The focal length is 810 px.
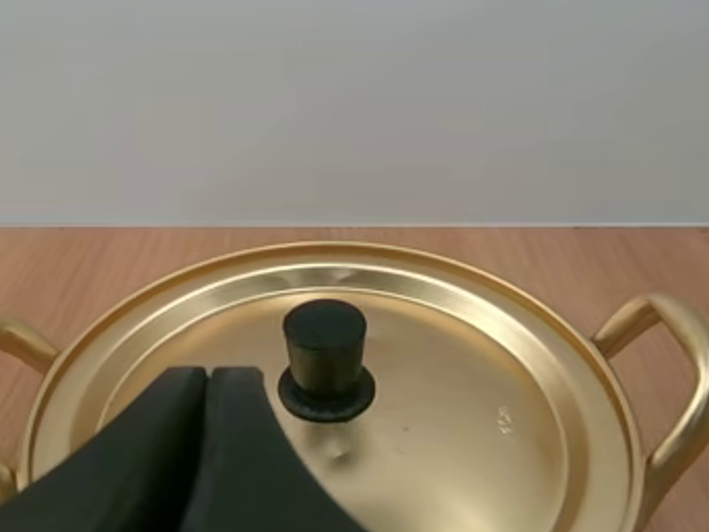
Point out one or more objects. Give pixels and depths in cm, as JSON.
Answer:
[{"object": "small black knob", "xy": [326, 357], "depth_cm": 21.3}]

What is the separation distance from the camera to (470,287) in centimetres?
28.1

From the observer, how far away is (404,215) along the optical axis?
1.475 feet

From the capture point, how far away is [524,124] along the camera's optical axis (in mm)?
418

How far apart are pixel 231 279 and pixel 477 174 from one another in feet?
0.637

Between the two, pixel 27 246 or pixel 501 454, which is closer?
pixel 501 454

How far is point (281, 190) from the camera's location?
437mm

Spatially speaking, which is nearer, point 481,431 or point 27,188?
point 481,431

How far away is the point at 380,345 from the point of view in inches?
10.01

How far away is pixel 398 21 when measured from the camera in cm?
38.2

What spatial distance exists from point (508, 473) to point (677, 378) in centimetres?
16.1

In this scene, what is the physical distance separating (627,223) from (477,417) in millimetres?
262

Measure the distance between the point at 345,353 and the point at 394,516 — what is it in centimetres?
4.2

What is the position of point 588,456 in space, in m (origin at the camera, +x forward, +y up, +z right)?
(0.220, -0.050, 0.061)

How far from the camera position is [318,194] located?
439 mm

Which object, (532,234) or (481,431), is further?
(532,234)

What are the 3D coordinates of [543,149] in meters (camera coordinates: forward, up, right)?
(0.427, 0.062, 0.099)

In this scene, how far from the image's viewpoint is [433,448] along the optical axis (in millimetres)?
219
